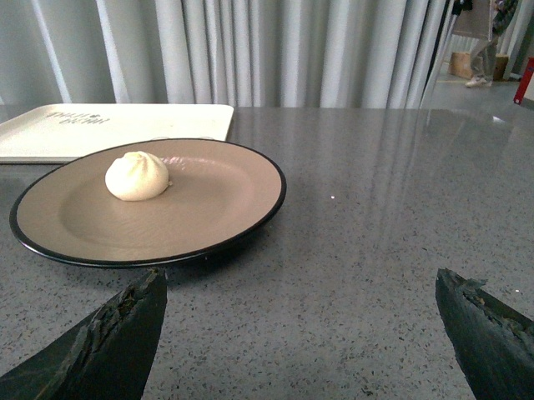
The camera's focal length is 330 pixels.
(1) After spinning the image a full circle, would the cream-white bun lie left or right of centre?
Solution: left
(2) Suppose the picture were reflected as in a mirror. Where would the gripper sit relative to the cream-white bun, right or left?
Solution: left
